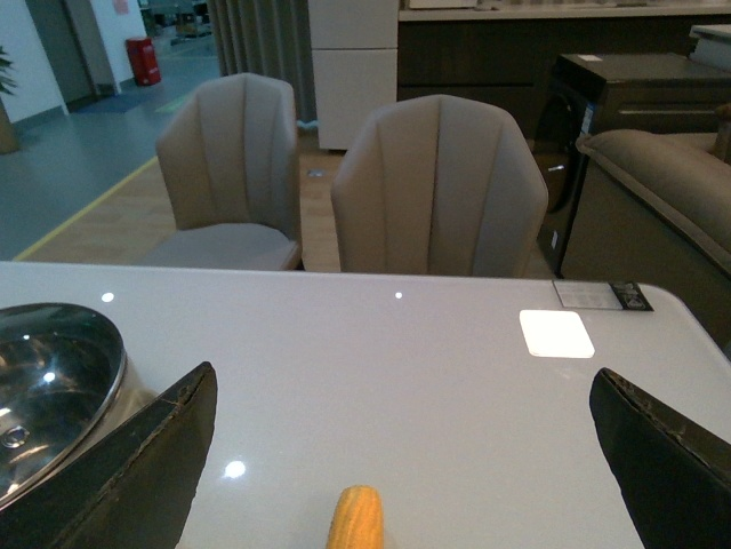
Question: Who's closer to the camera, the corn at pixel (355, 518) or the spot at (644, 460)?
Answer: the spot at (644, 460)

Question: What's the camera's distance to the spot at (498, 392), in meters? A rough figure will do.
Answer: 0.57 m

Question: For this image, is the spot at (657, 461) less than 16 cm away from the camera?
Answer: yes

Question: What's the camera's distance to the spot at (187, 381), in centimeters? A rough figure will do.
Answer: 9 cm

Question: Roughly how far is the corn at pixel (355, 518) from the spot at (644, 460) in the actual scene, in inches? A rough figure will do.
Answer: 13 in

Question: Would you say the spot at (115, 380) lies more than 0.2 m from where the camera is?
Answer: yes

